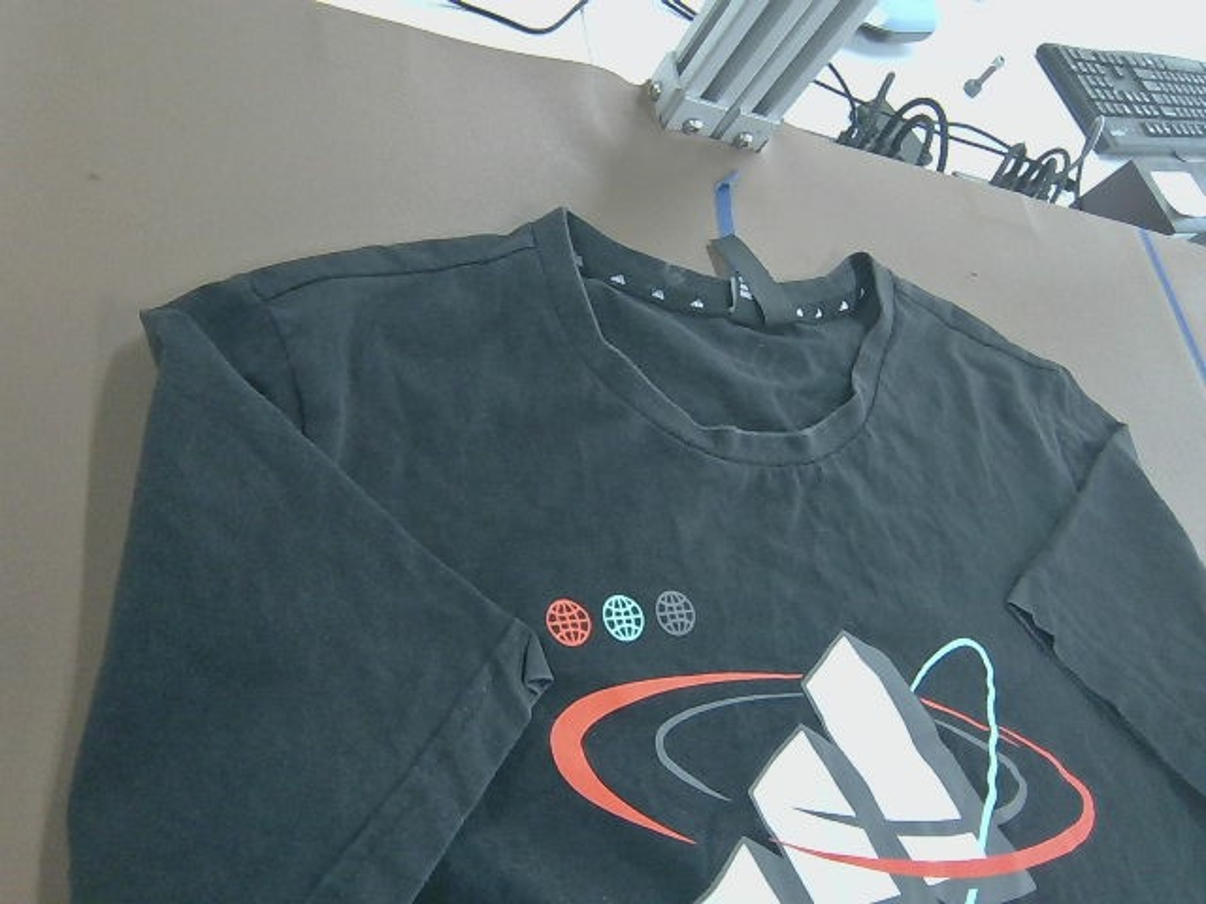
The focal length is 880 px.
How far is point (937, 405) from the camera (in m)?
0.461
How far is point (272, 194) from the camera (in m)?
0.341
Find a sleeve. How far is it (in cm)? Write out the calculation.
Position in the image: (311, 701)
Edges: (116, 603), (550, 673)
Size in the image = √((550 − 116)² + (673 − 603)²) = 440 px
Physical size ≈ 13.6 cm
Depth = focal length × physical size ÷ size in the image = 880 × 13.6 ÷ 440 = 27.2 cm
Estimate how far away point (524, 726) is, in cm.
29.2
